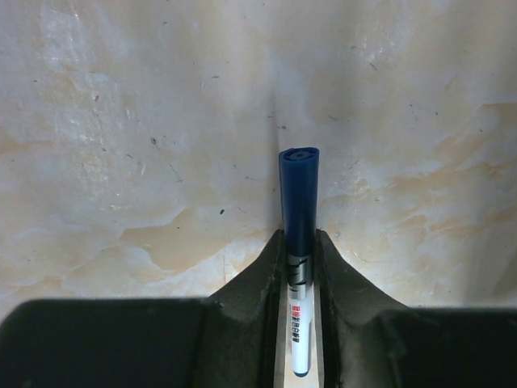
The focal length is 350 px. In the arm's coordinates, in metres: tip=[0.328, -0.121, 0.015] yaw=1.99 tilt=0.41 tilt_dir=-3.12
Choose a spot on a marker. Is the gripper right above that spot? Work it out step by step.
Marker: at (299, 159)
Spot straight below the gripper: (301, 239)
Offset right in the picture ≈ -0.005 m
Offset up in the picture ≈ 0.047 m
Picture right, in the arm's axes = (cos(yaw), sin(yaw)) = (cos(1.99), sin(1.99)) = (-0.407, 0.913)
Picture up, in the arm's axes = (-sin(yaw), cos(yaw)) = (-0.913, -0.407)
Move = offset right · picture right + offset up · picture up = -0.005 · (-0.407, 0.913) + 0.047 · (-0.913, -0.407) = (-0.041, -0.024) m
Target = tip + move = (0.328, -0.121) + (-0.041, -0.024) = (0.287, -0.145) m
Length of the move = √((-0.041)² + (-0.024)²) = 0.048 m
Lined up (within 0.02 m)? 0.048 ≥ 0.02, so no
